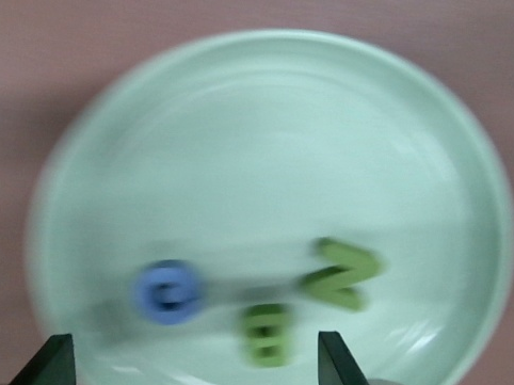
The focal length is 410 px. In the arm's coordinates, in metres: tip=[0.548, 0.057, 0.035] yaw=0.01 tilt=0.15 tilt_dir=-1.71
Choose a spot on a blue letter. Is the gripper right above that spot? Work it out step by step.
Blue letter: at (165, 291)
Where the gripper would land: (201, 296)
Gap right in the image ≈ -0.017 m
Gap up in the image ≈ 0.003 m
Image right, in the arm's axes = (cos(yaw), sin(yaw)) = (cos(0.01), sin(0.01)) = (1.000, 0.010)
Image up, in the arm's axes = (-sin(yaw), cos(yaw)) = (-0.010, 1.000)
Move = gap right × image right + gap up × image up = -0.017 × (1.000, 0.010) + 0.003 × (-0.010, 1.000) = (-0.017, 0.003) m
Goal = tip + move = (0.548, 0.057) + (-0.017, 0.003) = (0.531, 0.060) m
Distance to move = √((-0.017)² + 0.003²) = 0.017 m
Lined up (within 0.02 m)? 0.017 < 0.02, so yes
